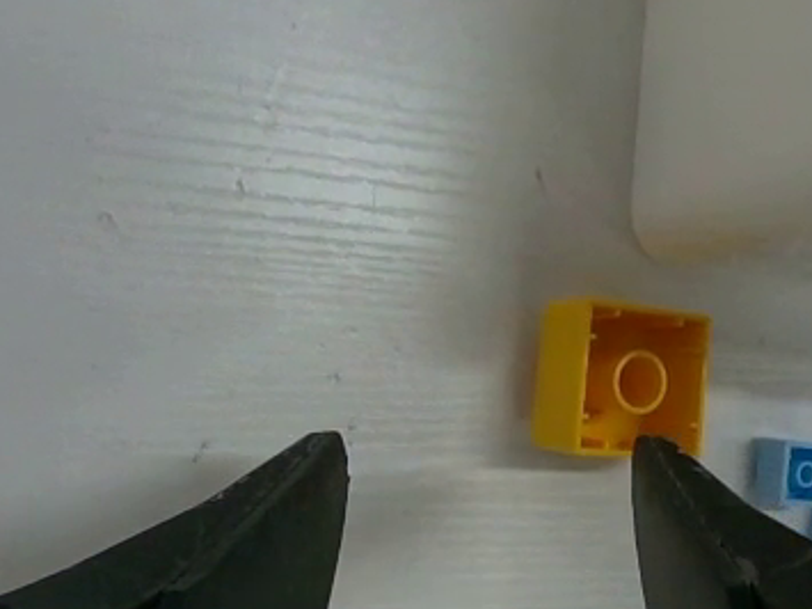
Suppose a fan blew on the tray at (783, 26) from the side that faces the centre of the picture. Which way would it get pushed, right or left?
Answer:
Right.
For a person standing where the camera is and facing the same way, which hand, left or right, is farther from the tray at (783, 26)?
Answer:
Left.
